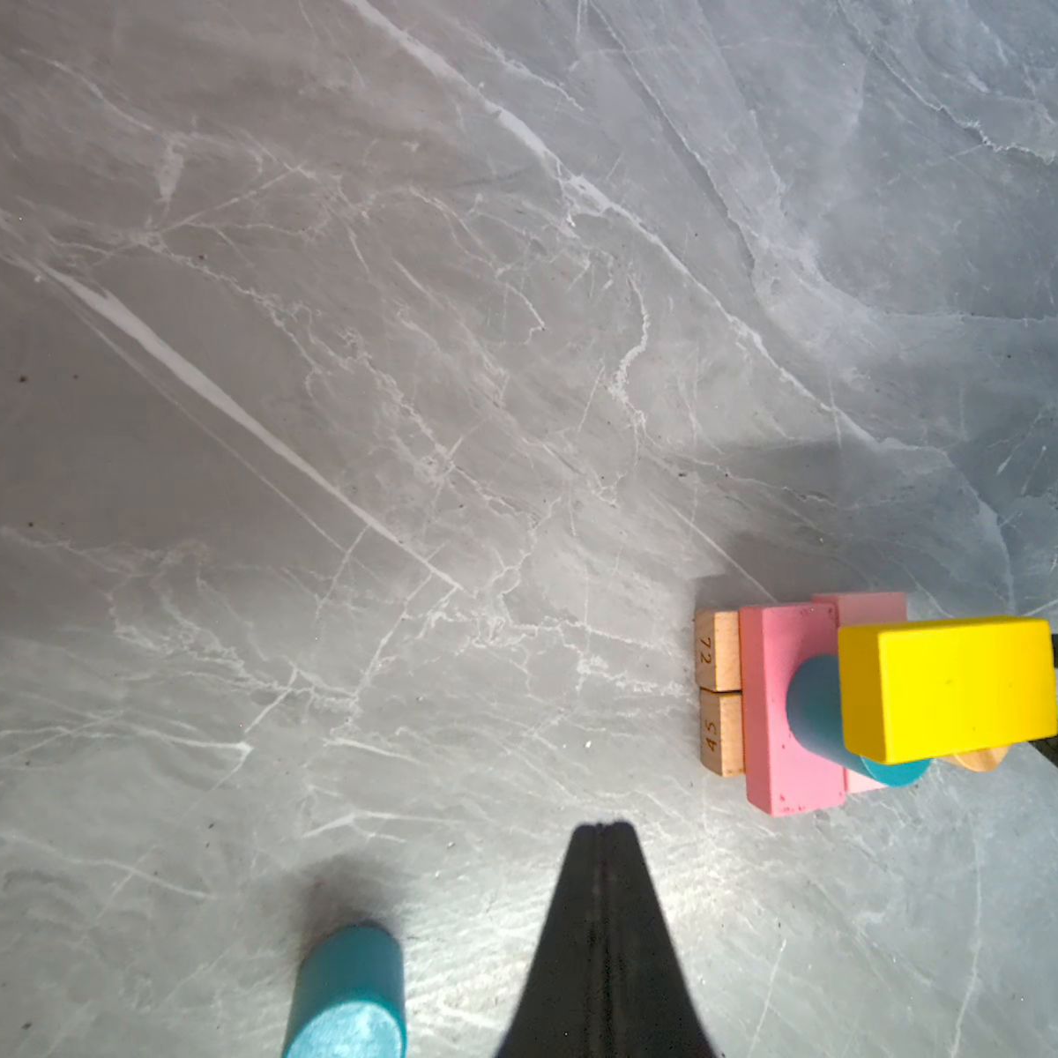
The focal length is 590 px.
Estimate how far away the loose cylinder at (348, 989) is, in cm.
14.4
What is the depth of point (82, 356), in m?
0.16
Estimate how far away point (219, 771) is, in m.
0.16
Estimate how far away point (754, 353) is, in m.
0.23
